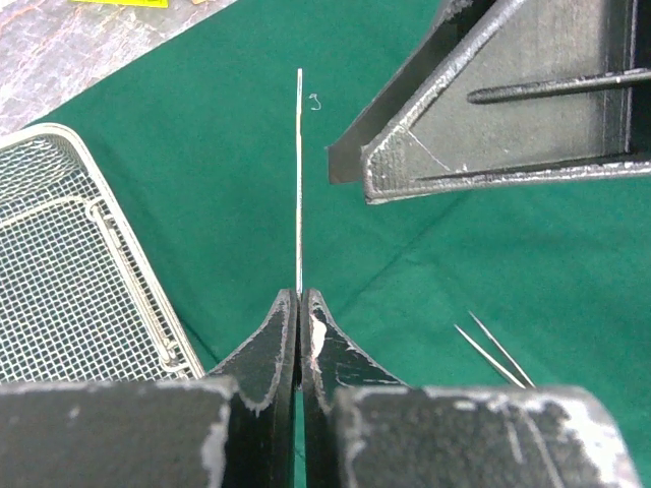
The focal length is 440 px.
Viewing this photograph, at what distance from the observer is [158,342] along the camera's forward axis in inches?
10.17

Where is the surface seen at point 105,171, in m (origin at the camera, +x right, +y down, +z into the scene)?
(-0.183, -0.060, 0.356)

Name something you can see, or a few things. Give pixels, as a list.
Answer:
- slim flat steel instrument (299, 183)

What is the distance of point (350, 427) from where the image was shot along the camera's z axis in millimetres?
33

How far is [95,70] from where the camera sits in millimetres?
390

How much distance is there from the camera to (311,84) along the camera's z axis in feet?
1.360

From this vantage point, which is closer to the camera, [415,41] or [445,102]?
[445,102]

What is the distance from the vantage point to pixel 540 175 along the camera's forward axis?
117mm

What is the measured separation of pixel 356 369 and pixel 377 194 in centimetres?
5.4

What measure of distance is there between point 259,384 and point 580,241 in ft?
1.318

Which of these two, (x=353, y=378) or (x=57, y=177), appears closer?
(x=353, y=378)

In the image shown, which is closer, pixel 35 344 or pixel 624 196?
pixel 35 344

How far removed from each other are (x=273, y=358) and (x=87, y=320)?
0.280m

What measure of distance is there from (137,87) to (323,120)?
6.71 inches

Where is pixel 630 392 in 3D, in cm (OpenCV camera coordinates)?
(24.2, 11.9, 35.8)

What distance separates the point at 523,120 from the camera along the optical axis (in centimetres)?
12.0

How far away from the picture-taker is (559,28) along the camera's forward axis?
116 mm

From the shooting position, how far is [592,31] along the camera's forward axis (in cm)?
11.6
